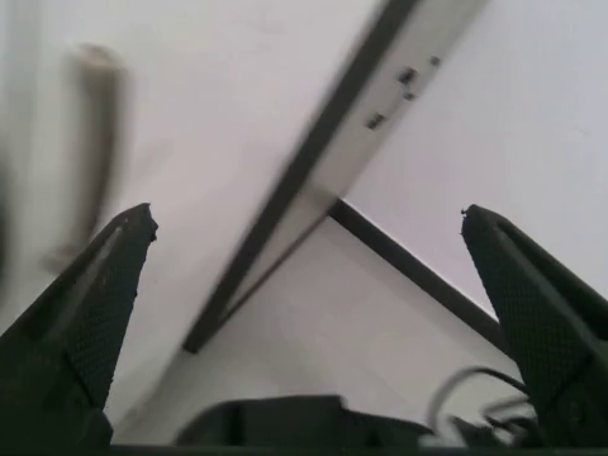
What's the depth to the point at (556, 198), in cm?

Approx. 115.5 cm

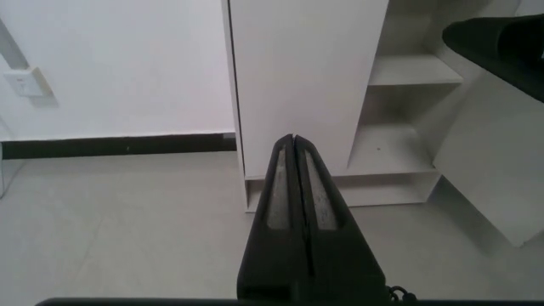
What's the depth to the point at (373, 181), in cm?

Approx. 68.2 cm

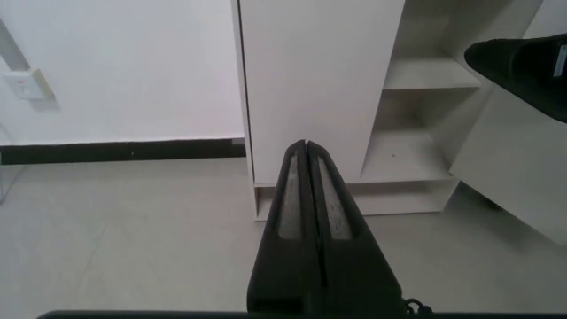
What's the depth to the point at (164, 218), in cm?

Approx. 63.4 cm

